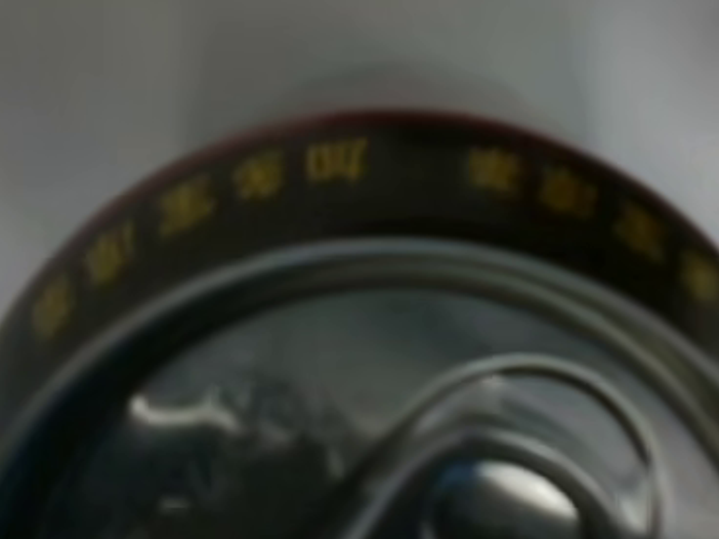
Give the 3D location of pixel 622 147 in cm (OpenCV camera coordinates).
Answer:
(4.1, -1.9, 18.1)

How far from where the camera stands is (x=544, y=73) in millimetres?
179

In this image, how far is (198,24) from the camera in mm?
180

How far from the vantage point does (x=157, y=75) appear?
18.1cm

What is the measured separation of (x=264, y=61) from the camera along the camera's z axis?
18.0cm

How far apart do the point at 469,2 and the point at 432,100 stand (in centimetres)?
1.6

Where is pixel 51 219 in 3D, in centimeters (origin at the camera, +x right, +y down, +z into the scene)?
(-4.6, -0.8, 18.6)

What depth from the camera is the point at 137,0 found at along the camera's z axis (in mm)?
180

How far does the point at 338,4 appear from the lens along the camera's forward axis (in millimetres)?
178

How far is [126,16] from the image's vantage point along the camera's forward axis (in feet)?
0.591

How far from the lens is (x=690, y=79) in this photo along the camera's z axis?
178 mm

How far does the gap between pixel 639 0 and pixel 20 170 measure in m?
0.097

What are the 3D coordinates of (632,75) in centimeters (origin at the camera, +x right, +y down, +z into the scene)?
(4.2, -3.0, 17.9)

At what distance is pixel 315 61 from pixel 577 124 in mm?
41

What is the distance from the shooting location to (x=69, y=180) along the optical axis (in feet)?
0.607
